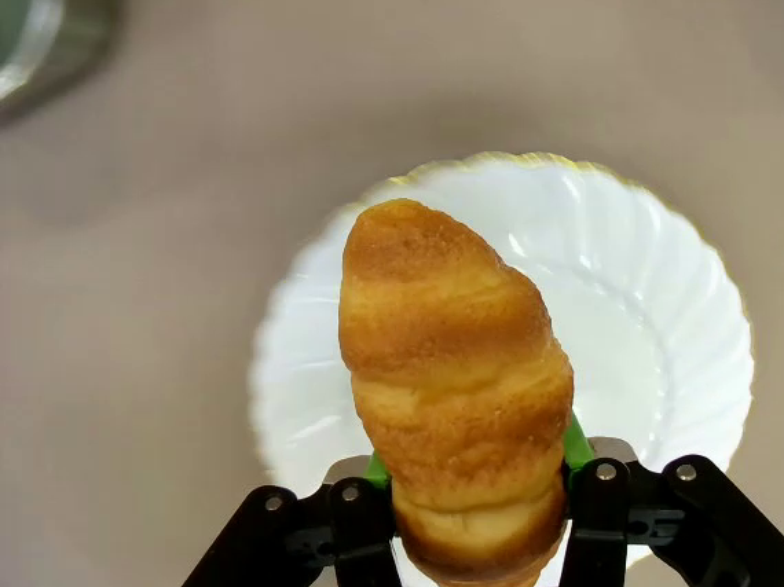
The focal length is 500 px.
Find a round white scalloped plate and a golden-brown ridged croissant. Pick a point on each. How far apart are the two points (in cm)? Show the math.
Round white scalloped plate: at (643, 303), depth ≈ 17.9 cm
Golden-brown ridged croissant: at (457, 362), depth ≈ 10.1 cm
Difference in the image plane ≈ 7.3 cm
Depth difference = 17.9 - 10.1 = 7.8 cm
Straight-line distance = √(difference in the image plane² + depth difference²) = √(7.3² + 7.8²) = 10.7 cm
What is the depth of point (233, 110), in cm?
16.6
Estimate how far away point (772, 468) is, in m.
0.222
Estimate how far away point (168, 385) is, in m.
0.206
